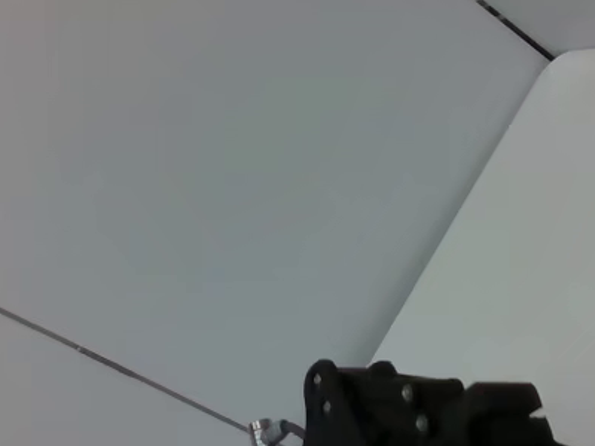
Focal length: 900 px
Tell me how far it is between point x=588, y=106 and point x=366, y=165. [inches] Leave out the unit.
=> 6.9
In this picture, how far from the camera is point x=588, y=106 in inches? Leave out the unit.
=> 26.2
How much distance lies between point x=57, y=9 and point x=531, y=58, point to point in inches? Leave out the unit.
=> 15.0
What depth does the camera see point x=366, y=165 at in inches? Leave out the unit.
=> 28.7
